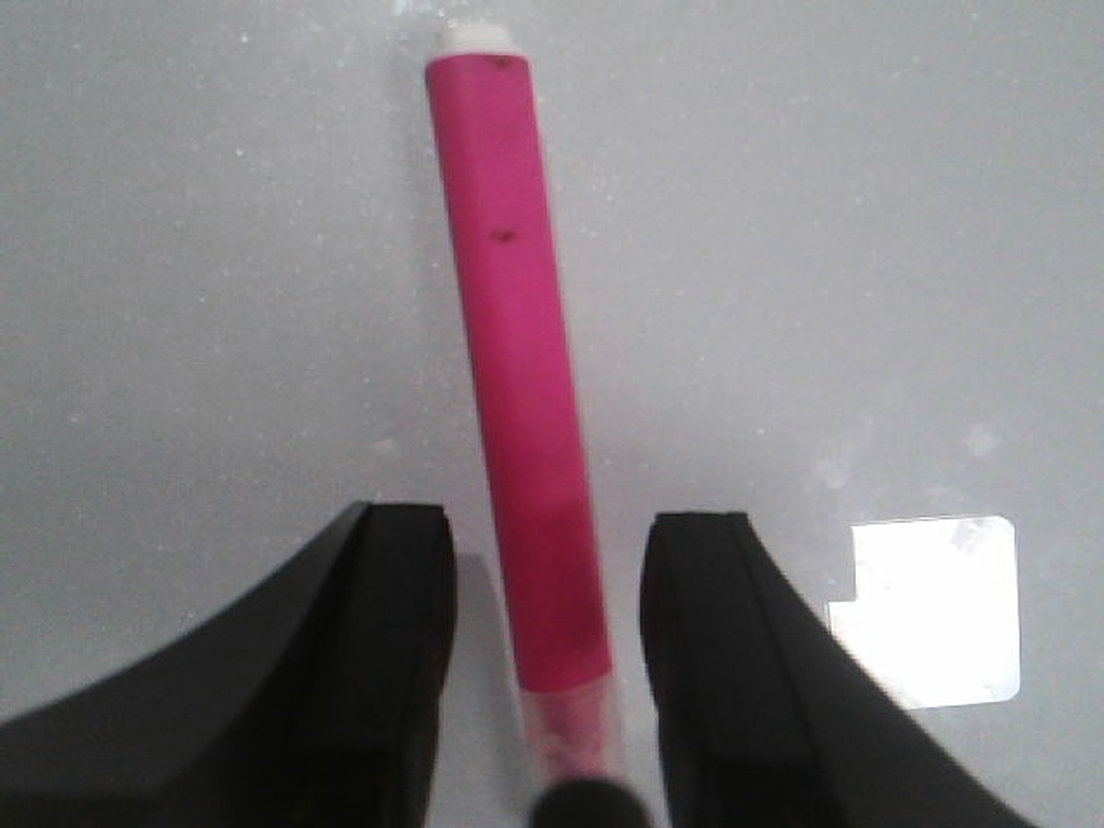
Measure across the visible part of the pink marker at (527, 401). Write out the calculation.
Actual size ≈ 1.5 cm
Edges: (478, 409), (575, 395)
Size in the image = √((575 − 478)² + (409 − 395)²) = 98 px
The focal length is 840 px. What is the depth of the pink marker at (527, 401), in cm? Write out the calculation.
Distance = focal length × actual size / size in the image = 840 × 1.5 / 98 = 12.9 cm
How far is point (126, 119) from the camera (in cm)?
13.4
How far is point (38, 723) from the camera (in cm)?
6.5
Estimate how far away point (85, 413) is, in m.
0.14
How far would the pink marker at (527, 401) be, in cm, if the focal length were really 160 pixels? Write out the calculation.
Distance = focal length × actual size / size in the image = 160 × 1.5 / 98 = 2.4 cm
